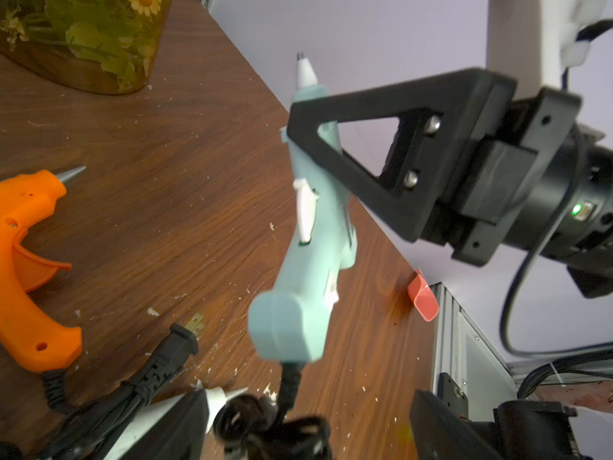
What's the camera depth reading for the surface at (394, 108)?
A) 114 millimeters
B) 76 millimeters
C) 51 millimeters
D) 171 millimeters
A)
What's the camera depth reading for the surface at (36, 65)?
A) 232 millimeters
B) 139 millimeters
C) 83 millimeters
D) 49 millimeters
A)
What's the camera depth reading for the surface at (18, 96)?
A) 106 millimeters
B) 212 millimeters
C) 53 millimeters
B)
